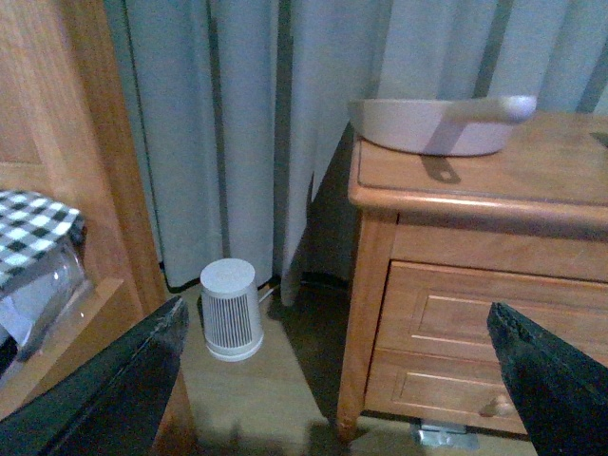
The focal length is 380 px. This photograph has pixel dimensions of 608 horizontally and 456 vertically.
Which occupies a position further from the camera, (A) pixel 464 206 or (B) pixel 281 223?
(B) pixel 281 223

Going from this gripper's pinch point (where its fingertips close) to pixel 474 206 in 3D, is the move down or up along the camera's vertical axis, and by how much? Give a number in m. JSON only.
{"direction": "up", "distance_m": 0.047}

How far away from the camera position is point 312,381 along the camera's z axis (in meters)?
0.748

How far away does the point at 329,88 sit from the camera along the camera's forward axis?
0.685 meters

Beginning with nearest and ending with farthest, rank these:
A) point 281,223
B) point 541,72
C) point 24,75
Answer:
point 24,75
point 541,72
point 281,223

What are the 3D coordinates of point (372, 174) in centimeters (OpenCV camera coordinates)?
(7.6, -6.4, 41.4)

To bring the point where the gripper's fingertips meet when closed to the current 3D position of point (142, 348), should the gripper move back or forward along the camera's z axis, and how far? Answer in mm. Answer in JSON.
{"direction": "back", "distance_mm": 23}

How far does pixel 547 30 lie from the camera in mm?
609

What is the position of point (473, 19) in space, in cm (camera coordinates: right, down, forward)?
(28.2, -35.4, 62.2)

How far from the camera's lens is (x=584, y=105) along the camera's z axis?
2.233 ft

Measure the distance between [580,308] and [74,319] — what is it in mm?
524

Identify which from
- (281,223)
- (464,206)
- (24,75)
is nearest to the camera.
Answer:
(24,75)

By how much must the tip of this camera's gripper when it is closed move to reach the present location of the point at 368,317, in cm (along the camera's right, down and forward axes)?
(7.2, 8.4, 37.3)

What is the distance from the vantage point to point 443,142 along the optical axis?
0.448m

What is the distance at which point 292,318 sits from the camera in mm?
905

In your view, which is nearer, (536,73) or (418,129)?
(418,129)

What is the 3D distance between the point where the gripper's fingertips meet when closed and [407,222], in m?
0.309

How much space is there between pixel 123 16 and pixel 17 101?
421 millimetres

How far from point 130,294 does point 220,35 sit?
1.513 ft

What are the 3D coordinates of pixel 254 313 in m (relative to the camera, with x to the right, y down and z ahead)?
(-0.103, 0.165, 0.788)

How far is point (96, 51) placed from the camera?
303mm

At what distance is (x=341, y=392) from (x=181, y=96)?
59.6 centimetres

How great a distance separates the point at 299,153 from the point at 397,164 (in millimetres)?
293

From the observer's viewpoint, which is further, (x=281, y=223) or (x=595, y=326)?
(x=281, y=223)

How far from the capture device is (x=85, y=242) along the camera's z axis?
0.373m

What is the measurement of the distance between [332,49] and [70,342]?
22.76 inches

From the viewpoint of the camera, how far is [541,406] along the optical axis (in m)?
0.082
